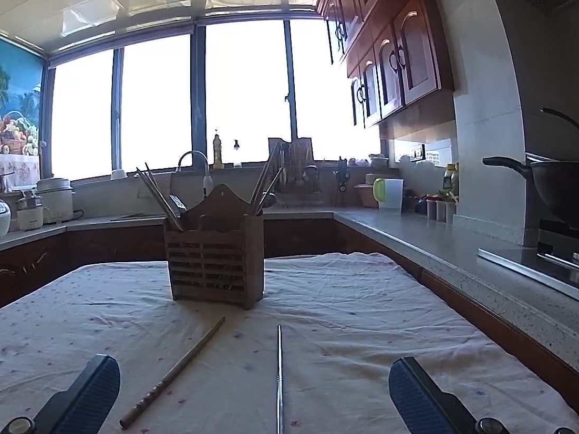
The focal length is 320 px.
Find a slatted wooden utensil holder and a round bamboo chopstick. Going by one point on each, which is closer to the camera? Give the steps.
Slatted wooden utensil holder: at (214, 260), depth ≈ 48.8 cm
Round bamboo chopstick: at (188, 357), depth ≈ 33.2 cm
Comparison: 33.2 < 48.8
Closer: round bamboo chopstick
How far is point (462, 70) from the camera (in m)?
0.716
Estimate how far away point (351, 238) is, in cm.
115.9
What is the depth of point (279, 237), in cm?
153.7
